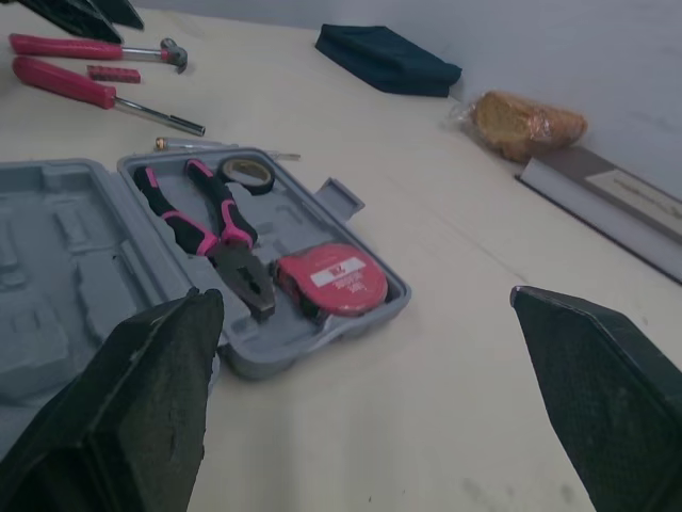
### From where the camera is, is the surface at (103, 81) the more distant one compared to the surface at (591, 228)? Yes or no?
no

### i need the depth for the surface at (569, 241)
Measure in m.
0.446m

### Is the surface at (151, 163) more in the foreground than the surface at (187, 82)? Yes or no?
yes

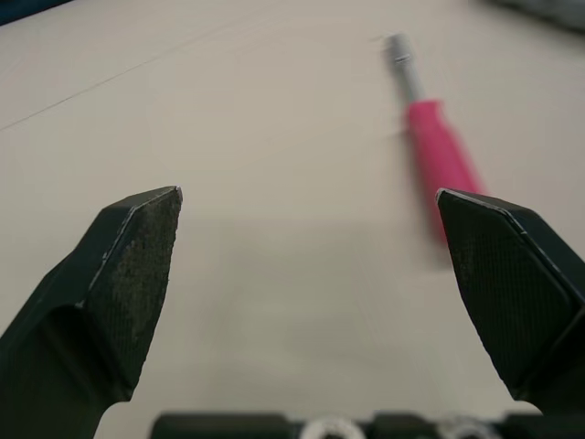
### i need the depth for the surface at (537, 251)
Measure in m.
0.062m

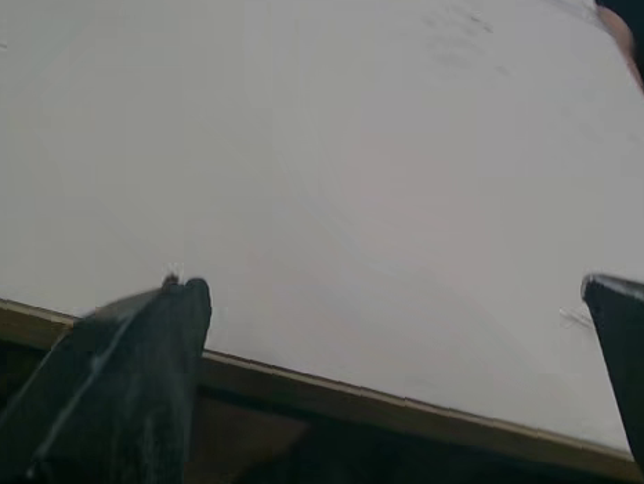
### i need the depth for the surface at (498, 98)
Measure in m.
0.301m

